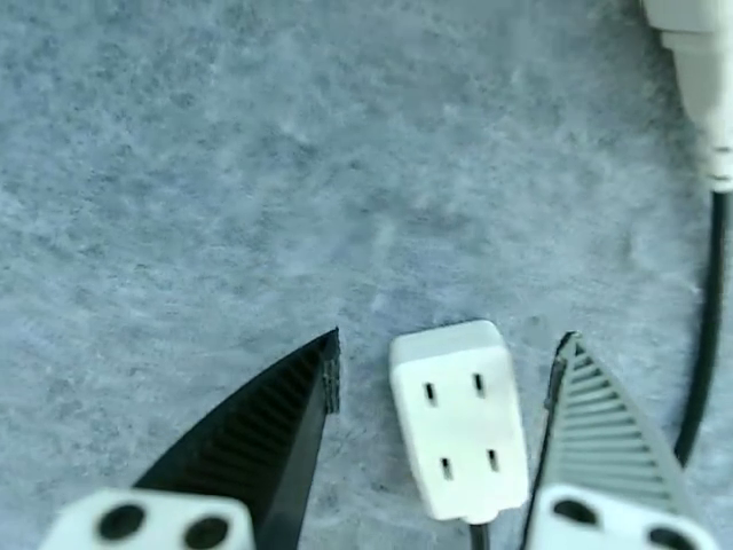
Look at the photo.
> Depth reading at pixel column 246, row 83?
About 11.9 centimetres.
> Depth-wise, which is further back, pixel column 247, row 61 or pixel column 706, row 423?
Pixel column 706, row 423.
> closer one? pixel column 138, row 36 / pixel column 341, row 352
Pixel column 138, row 36.
